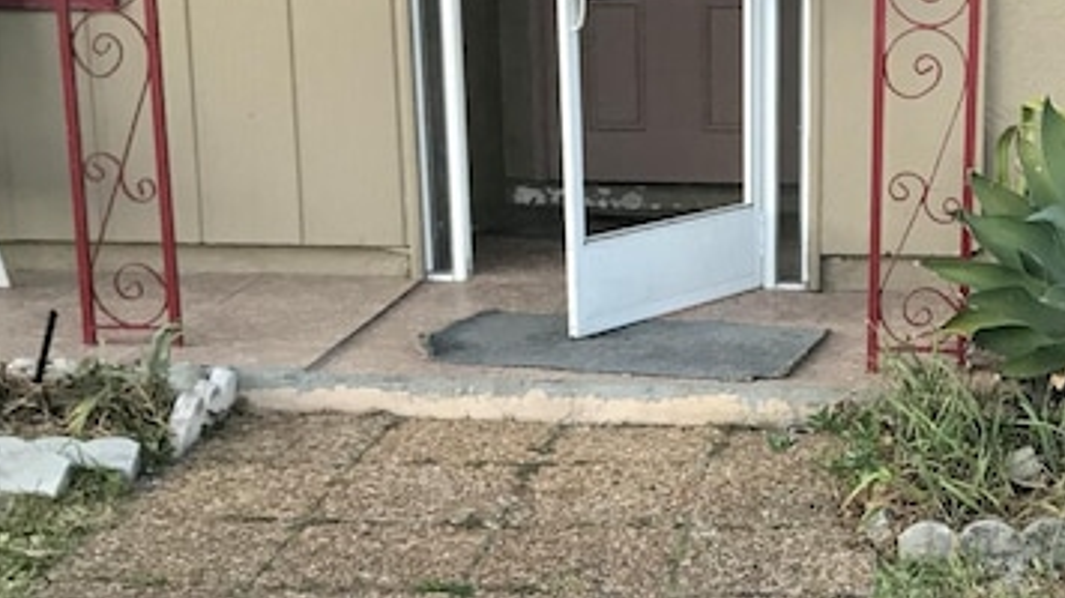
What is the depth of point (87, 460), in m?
4.598
